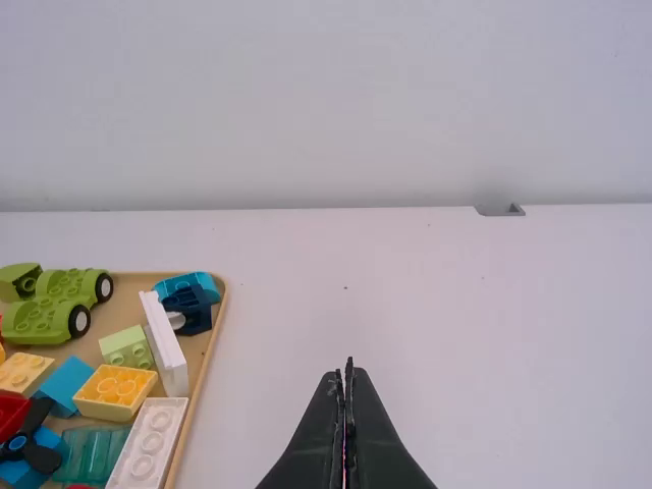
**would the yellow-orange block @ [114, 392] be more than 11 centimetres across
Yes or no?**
No.

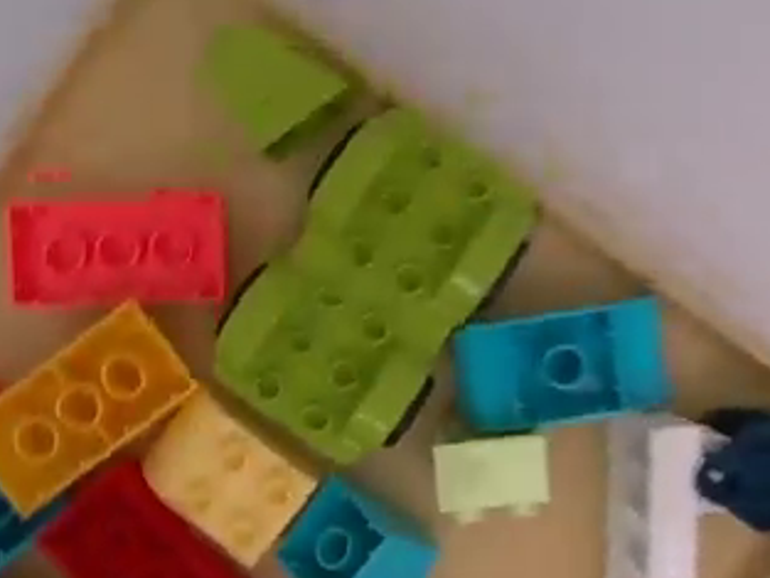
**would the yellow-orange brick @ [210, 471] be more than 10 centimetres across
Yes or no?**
No.

